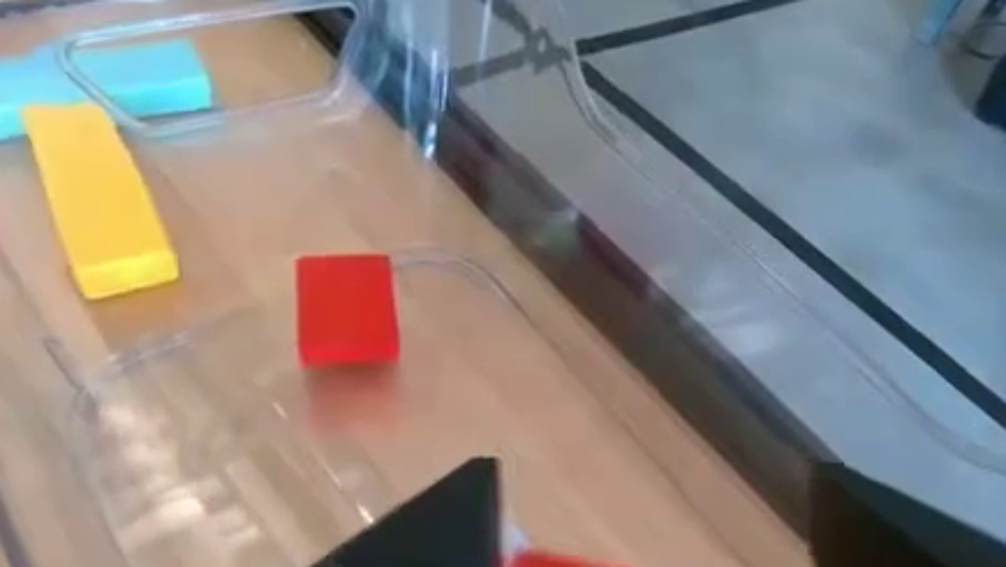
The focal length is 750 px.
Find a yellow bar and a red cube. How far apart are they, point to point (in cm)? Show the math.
Yellow bar: at (100, 195), depth ≈ 25.7 cm
Red cube: at (345, 311), depth ≈ 23.8 cm
Gap in the image plane ≈ 10.0 cm
Depth gap = 25.7 − 23.8 = 1.9 cm
Distance = √(gap in the image plane² + depth gap²) = √(10.0² + 1.9²) = 10.2 cm
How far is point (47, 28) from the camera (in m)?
0.319
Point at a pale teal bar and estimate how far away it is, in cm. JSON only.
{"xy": [77, 84], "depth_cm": 29.9}
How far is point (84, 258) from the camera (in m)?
0.239
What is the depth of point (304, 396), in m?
0.237
